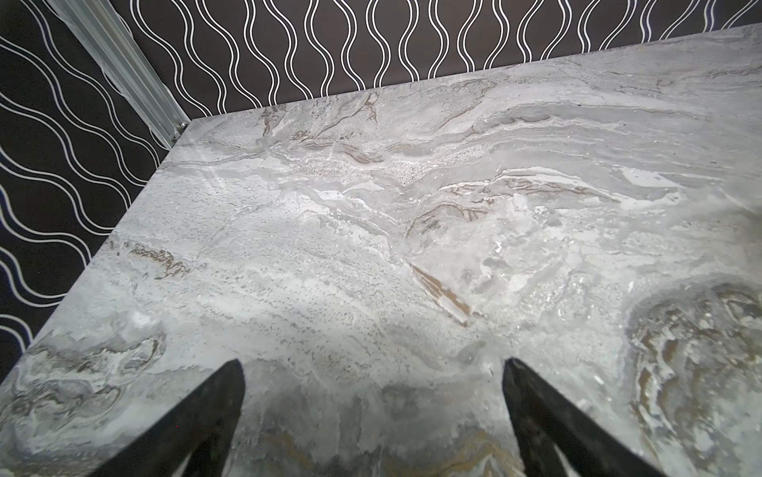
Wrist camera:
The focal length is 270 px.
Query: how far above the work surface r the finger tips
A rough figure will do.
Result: ~2 inches
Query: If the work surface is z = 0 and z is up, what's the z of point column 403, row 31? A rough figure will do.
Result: ~2 inches
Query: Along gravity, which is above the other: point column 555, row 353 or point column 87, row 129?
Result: Point column 87, row 129
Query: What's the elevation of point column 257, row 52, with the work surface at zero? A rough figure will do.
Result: ~2 inches
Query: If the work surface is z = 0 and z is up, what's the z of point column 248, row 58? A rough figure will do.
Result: ~2 inches
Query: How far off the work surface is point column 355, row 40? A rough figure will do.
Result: ~2 inches
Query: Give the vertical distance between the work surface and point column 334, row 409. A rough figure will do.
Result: ~0 inches
